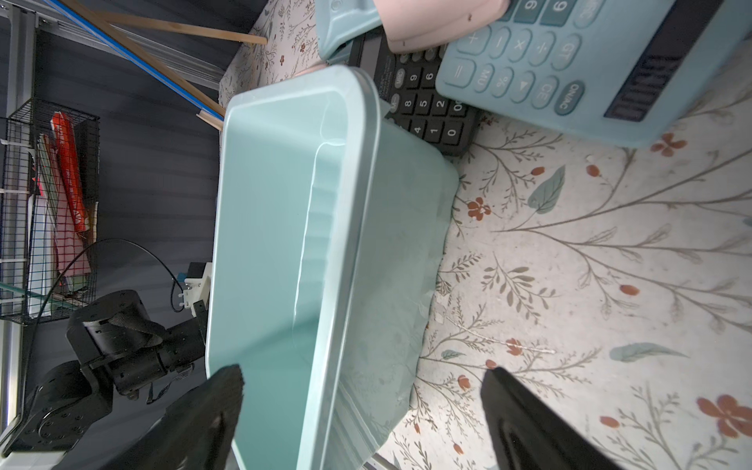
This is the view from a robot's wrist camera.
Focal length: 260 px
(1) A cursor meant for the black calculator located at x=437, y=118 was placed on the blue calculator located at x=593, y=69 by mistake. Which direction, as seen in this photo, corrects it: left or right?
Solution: Left.
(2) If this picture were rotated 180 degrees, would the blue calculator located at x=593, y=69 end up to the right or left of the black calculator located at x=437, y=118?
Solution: Left.
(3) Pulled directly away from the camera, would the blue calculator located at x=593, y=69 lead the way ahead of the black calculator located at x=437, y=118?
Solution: No.
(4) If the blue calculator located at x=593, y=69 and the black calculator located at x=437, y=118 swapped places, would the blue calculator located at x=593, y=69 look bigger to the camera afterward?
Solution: No.
